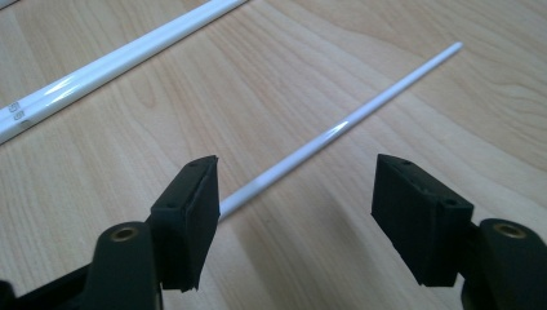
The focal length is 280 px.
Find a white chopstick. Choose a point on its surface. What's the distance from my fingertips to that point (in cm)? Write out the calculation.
Where the fingertips would meet: at (295, 171), depth ≈ 11.2 cm
White chopstick: at (35, 106), depth ≈ 14.4 cm
Forward = object depth - fingertip depth = 14.4 - 11.2 = 3.2 cm
Right of the fingertips ≈ -13.2 cm
Down from the fingertips ≈ -3.2 cm
Distance = sqrt(forward^2 + right^2 + down^2) = sqrt(3.2^2 + (-13.2)^2 + (-3.2)^2) = 14.0 cm
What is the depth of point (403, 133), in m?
0.134
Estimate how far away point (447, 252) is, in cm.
6.9
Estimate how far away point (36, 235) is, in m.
0.127
